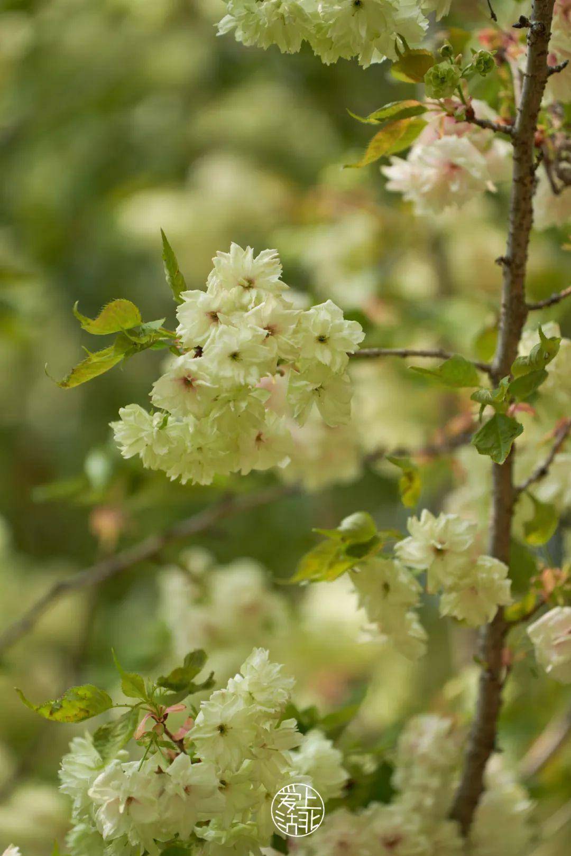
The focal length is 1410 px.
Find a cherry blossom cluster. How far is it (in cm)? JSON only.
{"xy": [241, 374], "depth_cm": 74.0}
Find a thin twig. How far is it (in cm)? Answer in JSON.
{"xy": [412, 353], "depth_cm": 86.1}
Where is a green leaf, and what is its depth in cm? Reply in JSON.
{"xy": [73, 705], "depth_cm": 78.6}
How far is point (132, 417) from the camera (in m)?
0.779
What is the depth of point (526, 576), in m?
0.930
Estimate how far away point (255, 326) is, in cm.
74.7
